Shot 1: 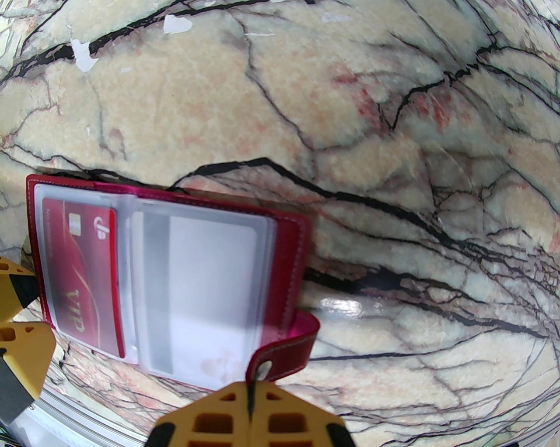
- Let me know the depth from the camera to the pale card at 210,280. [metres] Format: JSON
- {"result_m": 0.118}
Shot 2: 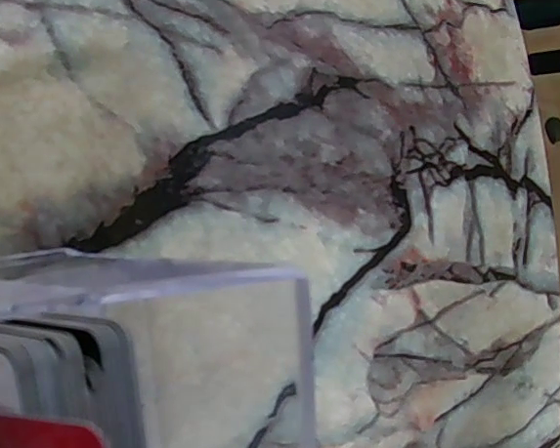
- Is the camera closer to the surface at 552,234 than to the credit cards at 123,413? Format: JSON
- {"result": false}
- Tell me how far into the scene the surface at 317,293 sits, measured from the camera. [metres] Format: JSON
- {"result_m": 0.185}
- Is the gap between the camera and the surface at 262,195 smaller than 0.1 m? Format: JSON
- {"result": false}
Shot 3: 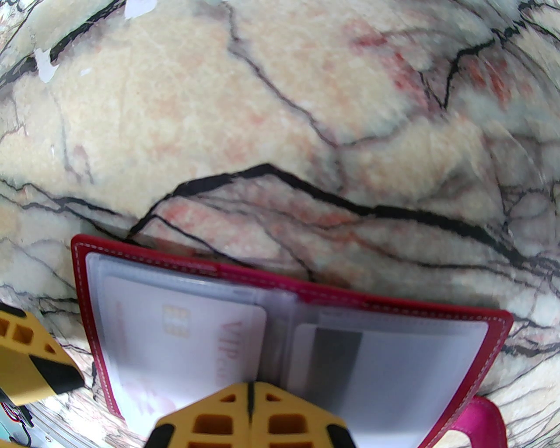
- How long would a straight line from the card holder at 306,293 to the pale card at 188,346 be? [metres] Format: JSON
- {"result_m": 0.041}
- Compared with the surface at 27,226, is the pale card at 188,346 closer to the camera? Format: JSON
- {"result": true}
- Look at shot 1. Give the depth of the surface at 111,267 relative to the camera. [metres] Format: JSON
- {"result_m": 0.126}
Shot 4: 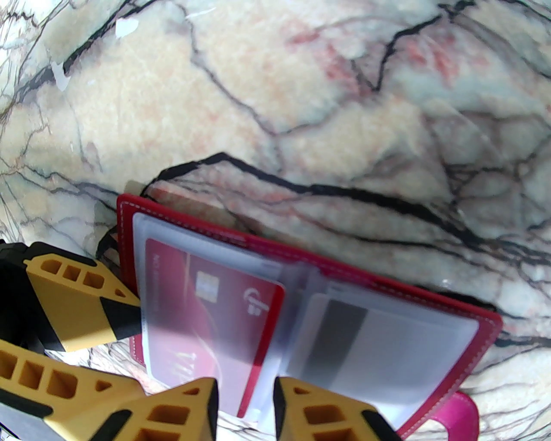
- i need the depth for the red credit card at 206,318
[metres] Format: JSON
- {"result_m": 0.104}
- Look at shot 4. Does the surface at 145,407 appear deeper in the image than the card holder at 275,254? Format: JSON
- {"result": false}
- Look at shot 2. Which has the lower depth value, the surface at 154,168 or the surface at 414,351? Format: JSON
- {"result": "surface at 154,168"}
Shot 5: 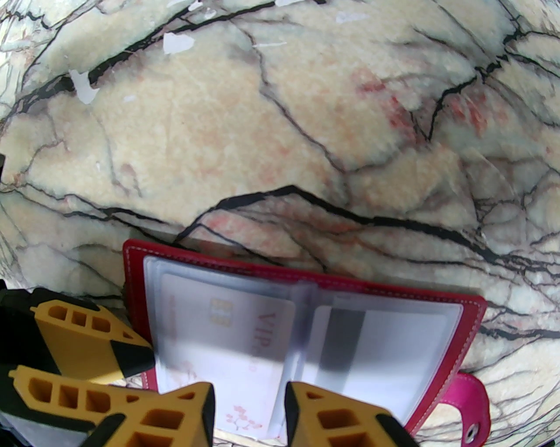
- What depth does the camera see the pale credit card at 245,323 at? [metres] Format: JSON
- {"result_m": 0.108}
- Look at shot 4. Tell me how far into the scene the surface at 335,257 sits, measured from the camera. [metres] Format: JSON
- {"result_m": 0.089}
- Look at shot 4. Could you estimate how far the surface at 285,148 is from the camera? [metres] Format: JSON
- {"result_m": 0.086}
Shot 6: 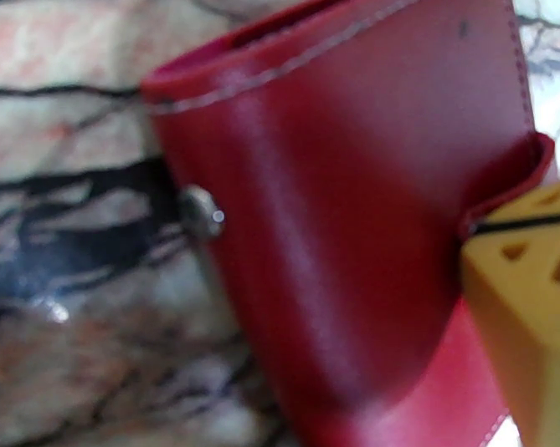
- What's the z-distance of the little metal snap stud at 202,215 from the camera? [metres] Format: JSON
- {"result_m": 0.063}
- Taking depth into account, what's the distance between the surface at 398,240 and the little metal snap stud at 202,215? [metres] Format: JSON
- {"result_m": 0.028}
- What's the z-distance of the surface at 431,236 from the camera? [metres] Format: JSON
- {"result_m": 0.082}
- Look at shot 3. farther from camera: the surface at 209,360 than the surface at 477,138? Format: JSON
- {"result": true}
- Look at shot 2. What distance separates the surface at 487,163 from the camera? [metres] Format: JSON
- {"result_m": 0.222}
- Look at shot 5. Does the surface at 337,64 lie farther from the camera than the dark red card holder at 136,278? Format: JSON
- {"result": false}
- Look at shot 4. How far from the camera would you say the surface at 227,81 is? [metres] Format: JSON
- {"result_m": 0.086}
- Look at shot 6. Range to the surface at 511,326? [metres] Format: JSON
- {"result_m": 0.066}
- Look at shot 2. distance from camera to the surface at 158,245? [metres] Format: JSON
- {"result_m": 0.160}
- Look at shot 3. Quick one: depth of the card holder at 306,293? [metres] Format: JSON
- {"result_m": 0.077}
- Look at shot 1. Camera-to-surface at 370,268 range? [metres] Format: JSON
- {"result_m": 0.117}
